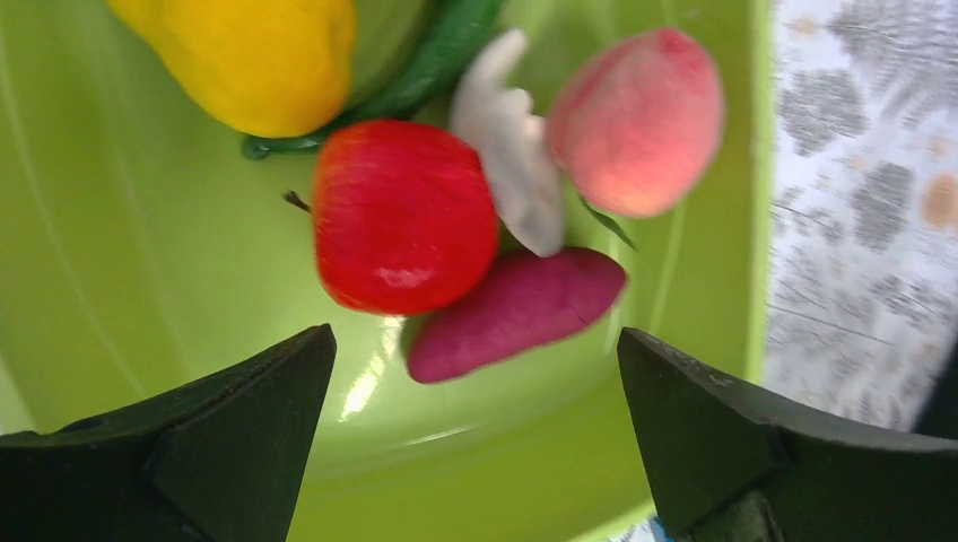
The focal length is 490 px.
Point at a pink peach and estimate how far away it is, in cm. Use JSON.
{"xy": [639, 119], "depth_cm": 17.8}
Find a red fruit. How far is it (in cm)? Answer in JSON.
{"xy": [403, 213], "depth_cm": 16.6}
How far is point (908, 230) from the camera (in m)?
0.35
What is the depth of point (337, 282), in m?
0.17
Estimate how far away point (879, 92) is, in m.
0.32
